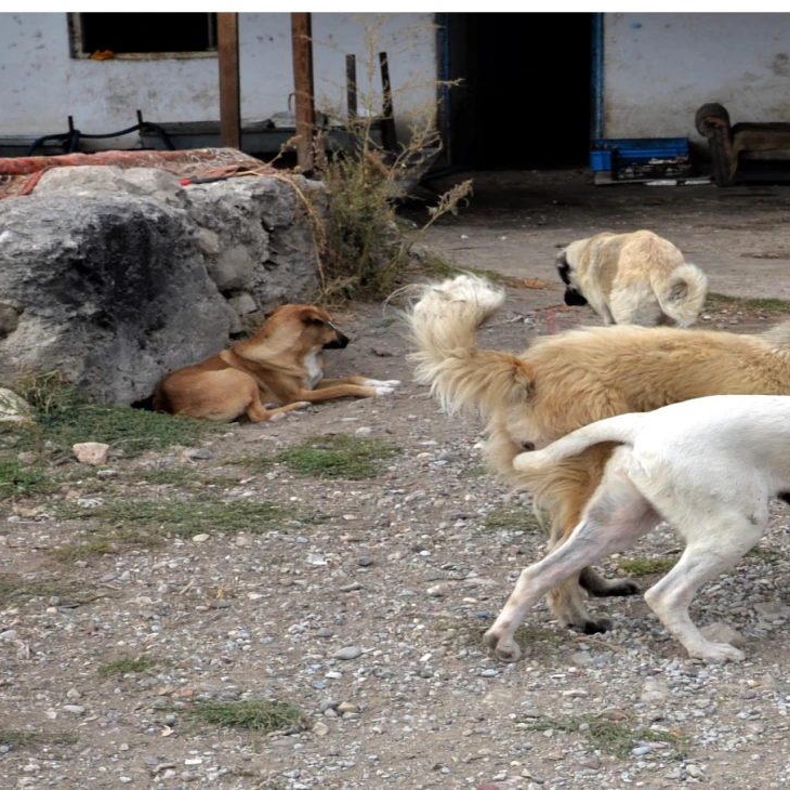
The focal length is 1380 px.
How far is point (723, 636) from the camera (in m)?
4.273
